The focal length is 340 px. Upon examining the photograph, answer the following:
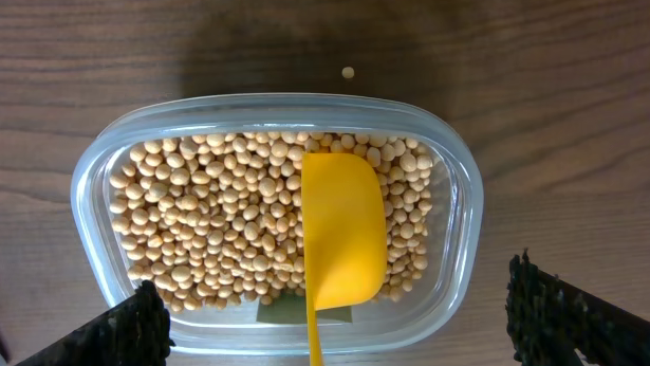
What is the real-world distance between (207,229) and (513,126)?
172 mm

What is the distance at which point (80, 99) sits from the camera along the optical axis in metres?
0.185

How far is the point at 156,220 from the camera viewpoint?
0.147m

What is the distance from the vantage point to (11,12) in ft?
0.547

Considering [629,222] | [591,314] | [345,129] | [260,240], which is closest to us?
[591,314]

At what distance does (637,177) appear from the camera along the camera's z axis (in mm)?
207

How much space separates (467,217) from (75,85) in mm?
206

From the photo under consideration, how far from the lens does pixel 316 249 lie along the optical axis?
131 millimetres

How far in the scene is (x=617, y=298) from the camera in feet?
0.820

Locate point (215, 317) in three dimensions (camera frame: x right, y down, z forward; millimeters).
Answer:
(-55, 67, 170)

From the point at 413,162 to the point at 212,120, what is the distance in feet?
0.263

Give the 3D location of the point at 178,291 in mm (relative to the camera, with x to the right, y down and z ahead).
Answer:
(-71, 52, 164)

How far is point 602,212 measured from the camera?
0.715 ft

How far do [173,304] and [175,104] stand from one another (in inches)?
3.87

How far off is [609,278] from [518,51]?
0.183 m

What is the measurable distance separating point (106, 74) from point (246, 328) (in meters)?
0.151

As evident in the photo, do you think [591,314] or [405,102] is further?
[405,102]

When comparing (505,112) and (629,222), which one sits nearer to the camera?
(505,112)

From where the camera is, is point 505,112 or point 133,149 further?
point 505,112

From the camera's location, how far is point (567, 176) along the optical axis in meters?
0.207

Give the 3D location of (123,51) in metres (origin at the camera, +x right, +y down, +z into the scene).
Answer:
(-0.104, -0.068, 0.175)

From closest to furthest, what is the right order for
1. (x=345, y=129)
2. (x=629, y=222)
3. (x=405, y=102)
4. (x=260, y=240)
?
(x=345, y=129) < (x=260, y=240) < (x=405, y=102) < (x=629, y=222)

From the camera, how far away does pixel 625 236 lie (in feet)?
0.743
